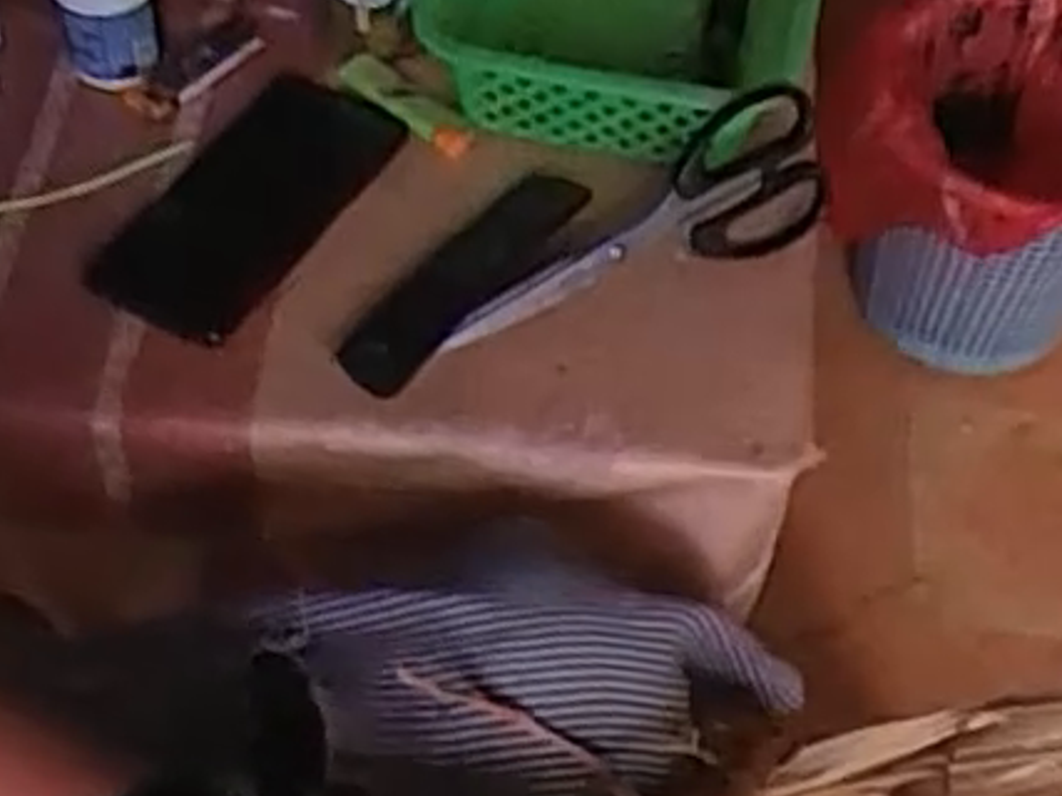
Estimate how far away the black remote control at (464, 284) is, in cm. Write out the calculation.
Opposite edges: (349, 378), (580, 183)
Physical span across the view ≈ 13.7 cm
Span in pixels = √((580 - 349)² + (378 - 183)²) = 302 px
Focal length ≈ 1500 px
Distance from the camera = focal length · physical span / span in pixels = 1500 · 13.7 / 302 = 68.0 cm
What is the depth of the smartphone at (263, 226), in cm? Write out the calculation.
Opposite edges: (134, 317), (358, 95)
Physical span across the view ≈ 14.9 cm
Span in pixels = √((358 - 134)² + (317 - 95)²) = 315 px
Distance from the camera = focal length · physical span / span in pixels = 1500 · 14.9 / 315 = 71.0 cm
